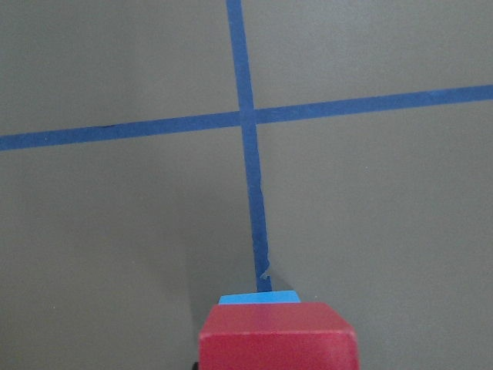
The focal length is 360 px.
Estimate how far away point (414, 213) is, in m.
0.23
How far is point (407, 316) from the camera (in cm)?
23.1
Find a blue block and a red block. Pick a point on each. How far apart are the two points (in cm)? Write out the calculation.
Blue block: at (285, 296), depth ≈ 21.7 cm
Red block: at (305, 335), depth ≈ 12.5 cm
Gap in the image plane ≈ 1.5 cm
Depth gap = 21.7 - 12.5 = 9.2 cm
Total distance = √(gap in the image plane² + depth gap²) = √(1.5² + 9.2²) = 9.3 cm
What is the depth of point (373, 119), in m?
0.23
